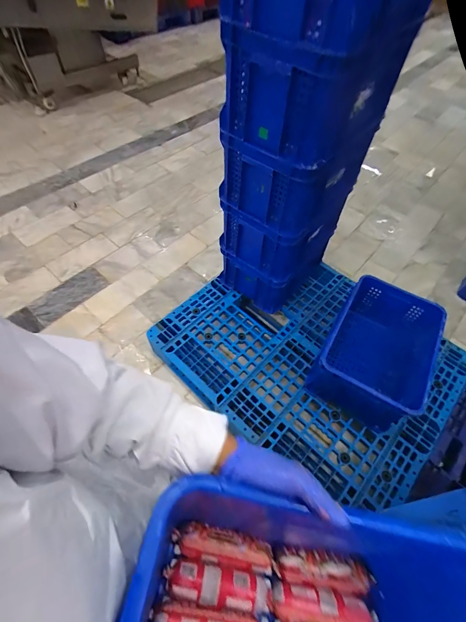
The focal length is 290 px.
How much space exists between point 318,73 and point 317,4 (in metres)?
0.11

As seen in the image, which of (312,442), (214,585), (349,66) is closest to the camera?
(214,585)

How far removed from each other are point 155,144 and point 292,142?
215.3 centimetres

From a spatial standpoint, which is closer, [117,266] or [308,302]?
[308,302]

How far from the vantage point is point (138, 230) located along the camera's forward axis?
1.81 meters

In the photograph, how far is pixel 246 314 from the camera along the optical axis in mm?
1422

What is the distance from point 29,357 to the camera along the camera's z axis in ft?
0.76

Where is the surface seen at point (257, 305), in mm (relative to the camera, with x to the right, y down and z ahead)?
(121, -26, 1417)

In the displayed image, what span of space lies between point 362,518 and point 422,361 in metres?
1.01

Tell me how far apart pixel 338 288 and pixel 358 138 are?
73.7cm

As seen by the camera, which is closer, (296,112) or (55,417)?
(55,417)

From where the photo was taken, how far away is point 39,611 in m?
0.17

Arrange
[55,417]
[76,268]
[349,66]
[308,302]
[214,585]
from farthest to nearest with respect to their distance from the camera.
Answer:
1. [76,268]
2. [308,302]
3. [349,66]
4. [214,585]
5. [55,417]

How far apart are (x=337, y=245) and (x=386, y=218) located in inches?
19.40

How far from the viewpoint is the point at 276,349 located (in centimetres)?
130.7

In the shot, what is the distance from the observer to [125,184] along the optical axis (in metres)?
2.02

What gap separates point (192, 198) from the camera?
217.0 centimetres

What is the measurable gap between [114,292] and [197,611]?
1434 millimetres

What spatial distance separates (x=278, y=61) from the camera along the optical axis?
2.267ft

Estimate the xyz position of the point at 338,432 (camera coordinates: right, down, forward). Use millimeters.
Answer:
(408, 471, 1134)

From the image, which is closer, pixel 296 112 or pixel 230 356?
pixel 296 112

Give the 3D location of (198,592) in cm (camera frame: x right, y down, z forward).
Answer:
(-4.6, 37.8, 39.2)

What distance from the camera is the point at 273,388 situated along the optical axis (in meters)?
1.22
